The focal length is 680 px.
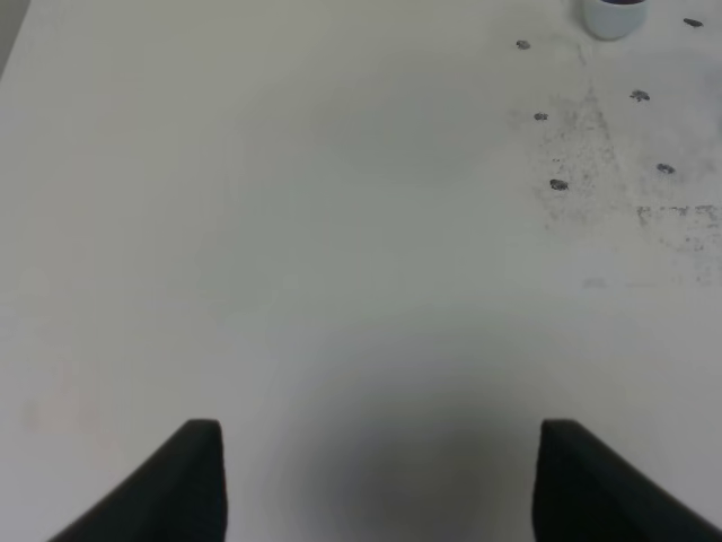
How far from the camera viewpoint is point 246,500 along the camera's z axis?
34.8cm

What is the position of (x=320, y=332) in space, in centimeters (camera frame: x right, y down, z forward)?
(-2.7, 3.4, 40.0)

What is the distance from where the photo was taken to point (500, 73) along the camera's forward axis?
0.517m

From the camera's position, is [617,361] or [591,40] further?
[591,40]

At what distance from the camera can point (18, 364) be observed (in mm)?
394

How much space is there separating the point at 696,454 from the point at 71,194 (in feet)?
1.348

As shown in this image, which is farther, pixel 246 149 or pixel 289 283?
pixel 246 149

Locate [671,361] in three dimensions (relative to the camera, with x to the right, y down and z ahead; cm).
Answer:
(16.9, 4.8, 38.4)

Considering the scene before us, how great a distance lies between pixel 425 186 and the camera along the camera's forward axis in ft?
1.508

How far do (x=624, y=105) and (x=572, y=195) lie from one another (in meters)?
0.096

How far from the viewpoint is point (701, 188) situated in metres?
0.451

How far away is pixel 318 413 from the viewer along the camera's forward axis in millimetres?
373

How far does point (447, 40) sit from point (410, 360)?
280 mm

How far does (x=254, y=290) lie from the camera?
0.418 meters

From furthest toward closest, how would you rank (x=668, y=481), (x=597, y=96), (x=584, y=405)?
(x=597, y=96), (x=584, y=405), (x=668, y=481)

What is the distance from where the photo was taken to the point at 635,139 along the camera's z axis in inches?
18.75

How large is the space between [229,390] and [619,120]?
32.6 cm
